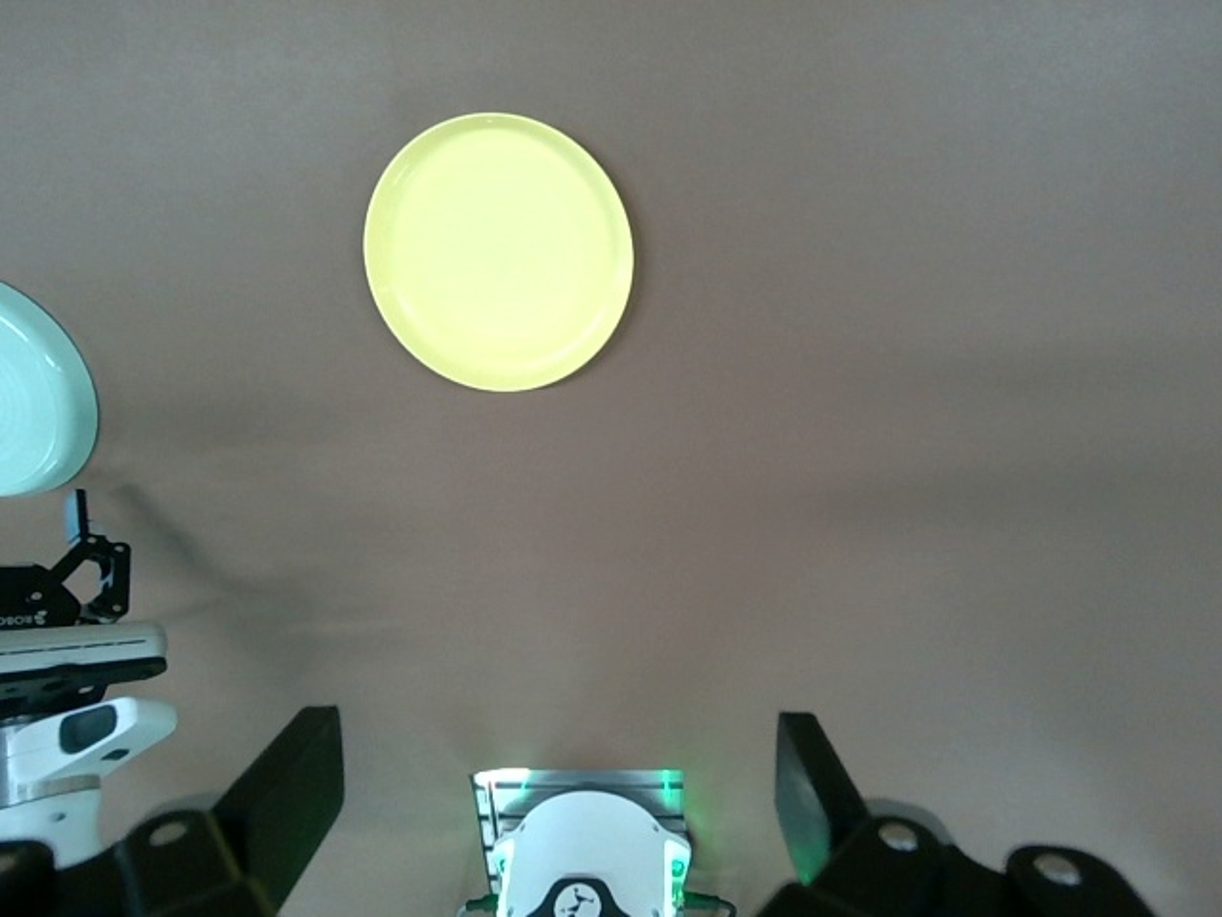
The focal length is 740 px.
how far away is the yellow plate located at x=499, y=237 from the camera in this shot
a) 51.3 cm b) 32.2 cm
a
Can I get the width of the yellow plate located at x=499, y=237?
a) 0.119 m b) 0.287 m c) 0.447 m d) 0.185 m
d
